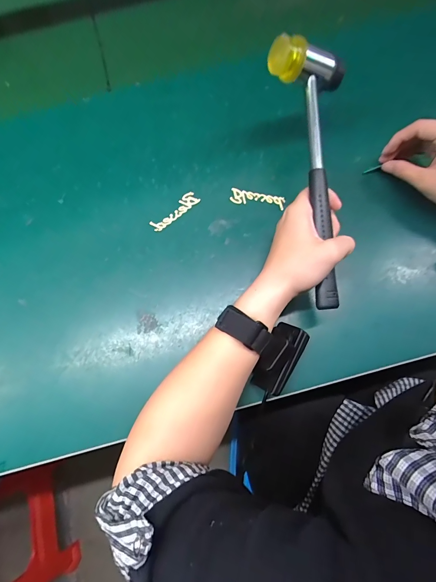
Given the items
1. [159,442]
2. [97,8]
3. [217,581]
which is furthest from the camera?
[97,8]

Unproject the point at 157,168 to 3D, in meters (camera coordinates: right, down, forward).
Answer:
(-0.077, -0.156, 0.396)

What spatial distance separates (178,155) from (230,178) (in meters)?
0.075

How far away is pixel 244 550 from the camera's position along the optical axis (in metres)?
0.149

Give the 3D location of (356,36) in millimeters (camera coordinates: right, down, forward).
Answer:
(243, -444, 542)

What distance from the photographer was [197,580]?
153mm

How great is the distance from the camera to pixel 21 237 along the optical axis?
0.389 meters

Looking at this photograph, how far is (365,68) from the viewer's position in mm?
674

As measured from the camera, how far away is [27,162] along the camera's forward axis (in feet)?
1.342

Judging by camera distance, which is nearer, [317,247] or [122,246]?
[317,247]

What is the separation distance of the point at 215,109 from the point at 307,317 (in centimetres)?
29.8

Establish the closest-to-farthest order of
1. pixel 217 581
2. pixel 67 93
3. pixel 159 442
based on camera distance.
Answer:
pixel 217 581
pixel 159 442
pixel 67 93

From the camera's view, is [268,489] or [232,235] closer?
[232,235]

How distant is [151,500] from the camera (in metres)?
0.216

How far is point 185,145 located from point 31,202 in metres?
0.211

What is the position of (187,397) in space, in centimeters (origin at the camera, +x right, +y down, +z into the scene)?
(-2.6, 9.1, 26.4)

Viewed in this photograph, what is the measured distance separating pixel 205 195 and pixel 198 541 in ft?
1.091

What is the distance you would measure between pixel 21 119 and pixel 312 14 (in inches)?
18.33

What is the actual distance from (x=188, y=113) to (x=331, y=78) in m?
0.188

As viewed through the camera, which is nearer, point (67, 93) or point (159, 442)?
point (159, 442)

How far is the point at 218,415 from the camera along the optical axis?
26.6 centimetres

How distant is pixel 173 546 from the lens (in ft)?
0.582

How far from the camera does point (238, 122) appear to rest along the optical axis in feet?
1.345
